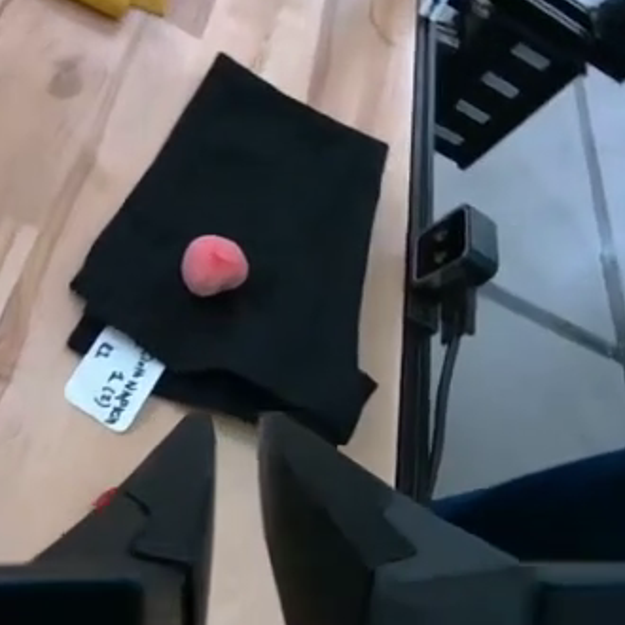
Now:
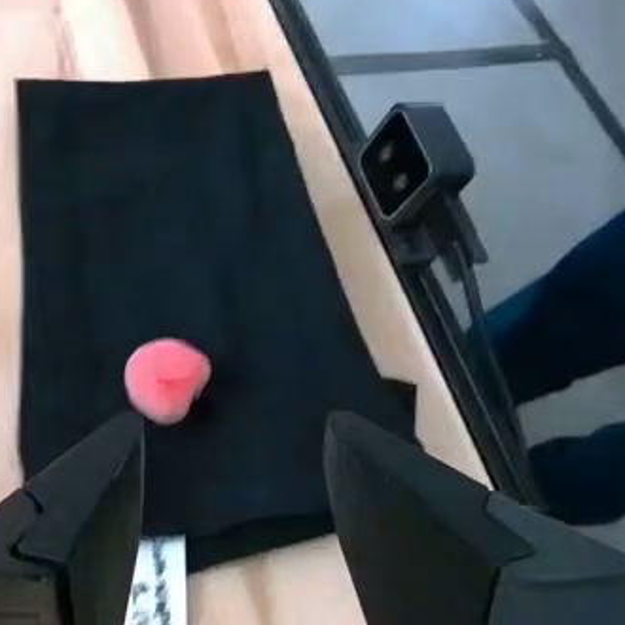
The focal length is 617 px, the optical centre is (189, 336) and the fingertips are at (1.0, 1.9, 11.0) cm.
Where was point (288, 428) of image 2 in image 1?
[277, 341]
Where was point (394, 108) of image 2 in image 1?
[461, 206]
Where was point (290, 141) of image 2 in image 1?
[378, 193]
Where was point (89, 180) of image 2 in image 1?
[230, 135]
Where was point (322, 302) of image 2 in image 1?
[345, 292]
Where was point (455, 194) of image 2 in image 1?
[474, 283]
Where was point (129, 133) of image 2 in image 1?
[272, 125]
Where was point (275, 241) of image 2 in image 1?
[332, 240]
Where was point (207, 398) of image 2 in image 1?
[231, 296]
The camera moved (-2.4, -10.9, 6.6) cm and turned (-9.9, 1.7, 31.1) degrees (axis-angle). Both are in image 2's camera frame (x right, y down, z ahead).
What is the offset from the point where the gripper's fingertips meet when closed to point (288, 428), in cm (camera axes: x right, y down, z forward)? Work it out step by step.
In image 1: (277, 341)
Lens distortion: small
Without the rotation = (277, 341) rotated by (9.9, -1.7, -31.1) degrees = (222, 196)
Shift in y = 196 − 428 = -232 px
Pixels from centre = 196 − 336 = -140 px
Depth = (focal length × move down − pixels from centre × move ahead) ÷ shift = (617 × (-10.9) − (-140) × 6.6) ÷ (-232) = (-6725.3 − (-924)) ÷ (-232) = -5801.3 ÷ (-232) = 25.0 cm
Right of the camera = (x − centre x) × depth ÷ focal length = (288 − 189) × 25.0 ÷ 617 = 4.0 cm
Down from the camera = (y − centre y) × depth ÷ focal length = (428 − 336) × 25.0 ÷ 617 = 3.7 cm
Offset = (right, down, depth) − fingertips = (4.0, 3.7, 25.0) − (1.0, 1.9, 11.0) = (3.0, 1.8, 14.0) cm
Between the fingers? no
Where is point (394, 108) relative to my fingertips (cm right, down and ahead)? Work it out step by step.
In image 1: (461, 206)
Lens distortion: small
Without the rotation = (461, 206) rotated by (9.9, -1.7, -31.1) degrees = (317, -32)
Shift in y = -32 − 108 = -140 px
Pixels from centre = -32 − 336 = -368 px
Depth = (focal length × move down − pixels from centre × move ahead) ÷ shift = (617 × (-10.9) − (-368) × 6.6) ÷ (-140) = (-6725.3 − (-2428.8)) ÷ (-140) = -4296.5 ÷ (-140) = 30.7 cm
Right of the camera ≈ 10.3 cm
Down from the camera ≈ -11.5 cm
Offset = (right, down, depth) − fingertips = (10.3, -11.5, 30.7) − (1.0, 1.9, 11.0) = (9.3, -13.4, 19.7) cm
Between the fingers? no
